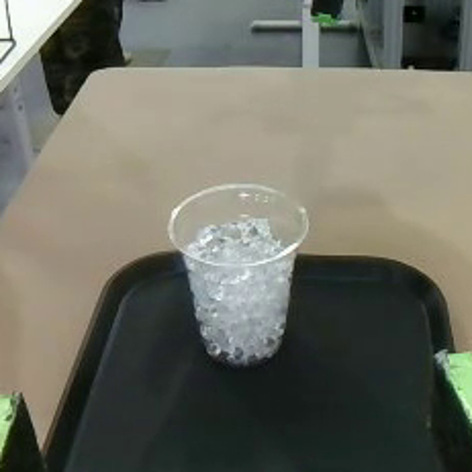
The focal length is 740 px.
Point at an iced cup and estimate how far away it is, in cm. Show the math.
Location: (236, 233)
Opposite edges: (239, 184), (239, 364)
Size in pixels = 364 - 184 = 180 px
Actual size ≈ 12.7 cm
Depth = focal length · actual size / size in pixels = 740 · 12.7 / 180 = 52.2 cm
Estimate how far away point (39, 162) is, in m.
0.765
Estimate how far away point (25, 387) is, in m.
0.500
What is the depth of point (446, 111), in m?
0.839
